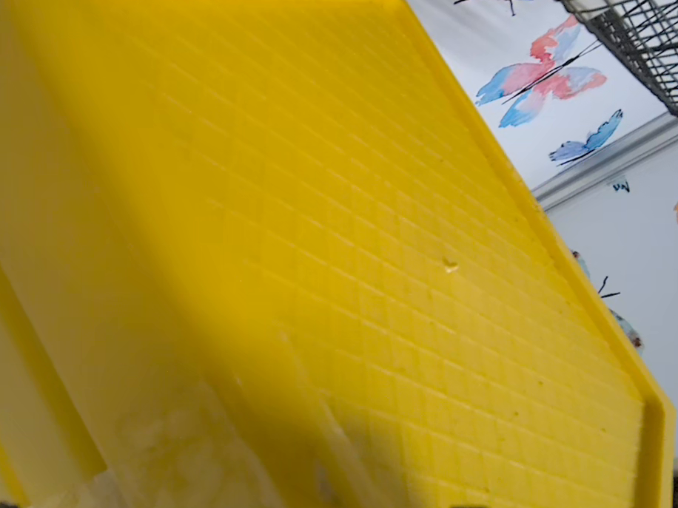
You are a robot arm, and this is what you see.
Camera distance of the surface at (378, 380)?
113 millimeters

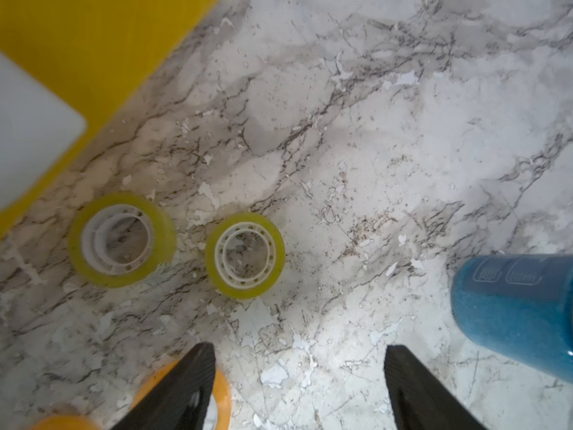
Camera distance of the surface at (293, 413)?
150 millimeters

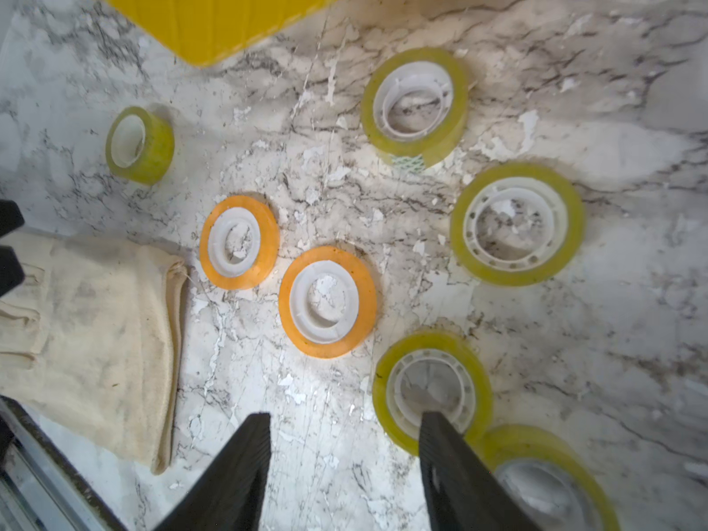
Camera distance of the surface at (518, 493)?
128 millimeters

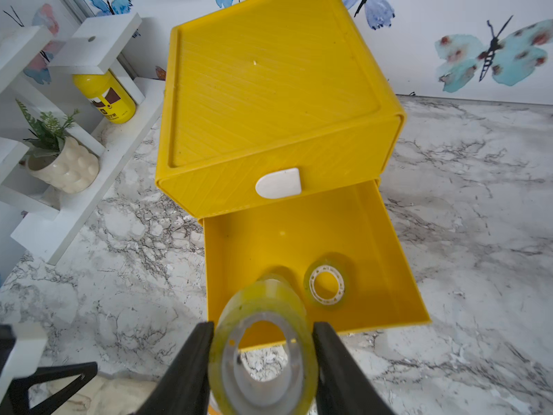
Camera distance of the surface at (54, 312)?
379 millimeters

